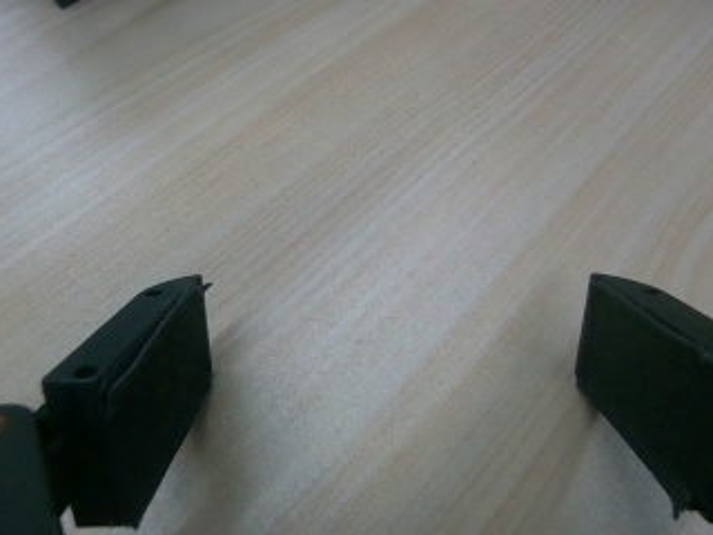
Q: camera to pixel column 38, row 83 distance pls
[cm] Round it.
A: 15 centimetres.
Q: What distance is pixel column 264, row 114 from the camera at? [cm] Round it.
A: 14 centimetres.
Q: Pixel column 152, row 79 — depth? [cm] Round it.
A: 15 centimetres.
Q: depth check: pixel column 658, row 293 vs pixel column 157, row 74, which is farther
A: Pixel column 157, row 74.
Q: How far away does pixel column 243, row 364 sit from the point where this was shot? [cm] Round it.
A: 10 centimetres.
